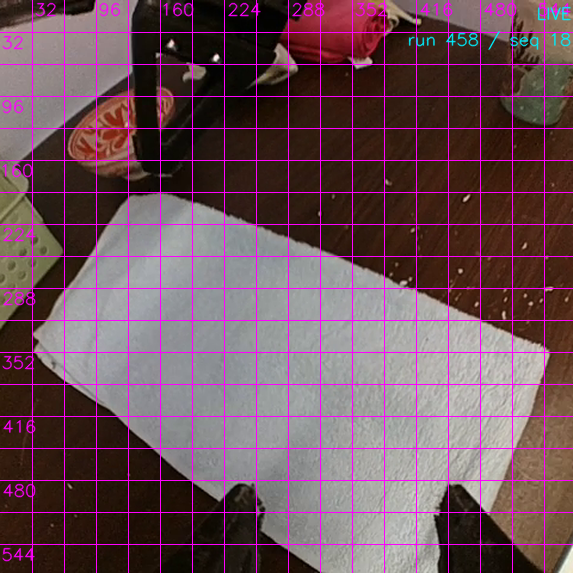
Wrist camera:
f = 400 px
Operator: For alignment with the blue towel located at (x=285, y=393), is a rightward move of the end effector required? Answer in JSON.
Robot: {"value": false}
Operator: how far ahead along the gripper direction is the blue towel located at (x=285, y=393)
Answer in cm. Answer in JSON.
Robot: {"value_cm": 12.6}
